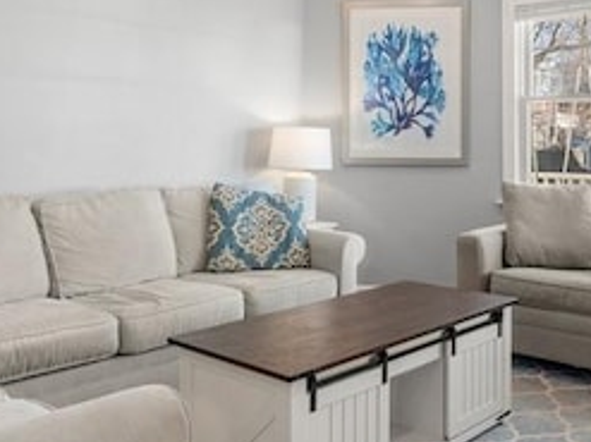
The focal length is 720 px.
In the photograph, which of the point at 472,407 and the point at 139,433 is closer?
the point at 139,433

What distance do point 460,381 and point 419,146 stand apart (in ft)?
7.51

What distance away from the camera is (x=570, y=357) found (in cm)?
337

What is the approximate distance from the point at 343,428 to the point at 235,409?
332 millimetres

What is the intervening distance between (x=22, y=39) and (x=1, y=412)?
85.6 inches

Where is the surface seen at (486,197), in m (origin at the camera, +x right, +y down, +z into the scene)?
(1.27, -0.16, 4.58)

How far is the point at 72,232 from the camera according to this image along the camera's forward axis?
354cm

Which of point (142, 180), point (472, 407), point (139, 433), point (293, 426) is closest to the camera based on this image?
point (139, 433)

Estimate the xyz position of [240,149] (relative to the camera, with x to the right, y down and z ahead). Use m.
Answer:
(-0.32, -0.47, 4.63)

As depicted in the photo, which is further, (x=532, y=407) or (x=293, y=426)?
(x=532, y=407)

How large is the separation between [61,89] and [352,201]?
201cm

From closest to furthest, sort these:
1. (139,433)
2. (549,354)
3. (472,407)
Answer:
(139,433), (472,407), (549,354)

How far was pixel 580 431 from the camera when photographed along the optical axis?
2803 mm

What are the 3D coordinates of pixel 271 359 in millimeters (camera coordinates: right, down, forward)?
(-54, 403, 2220)

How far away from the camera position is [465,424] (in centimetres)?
275

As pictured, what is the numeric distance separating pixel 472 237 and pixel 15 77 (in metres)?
2.39

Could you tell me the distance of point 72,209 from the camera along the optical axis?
11.8ft

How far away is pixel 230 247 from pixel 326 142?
3.48 ft

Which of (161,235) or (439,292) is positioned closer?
(439,292)

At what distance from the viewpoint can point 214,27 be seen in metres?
4.40

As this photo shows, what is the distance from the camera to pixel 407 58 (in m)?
4.66

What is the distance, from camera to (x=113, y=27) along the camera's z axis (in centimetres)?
394

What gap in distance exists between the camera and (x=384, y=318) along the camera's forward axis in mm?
2637
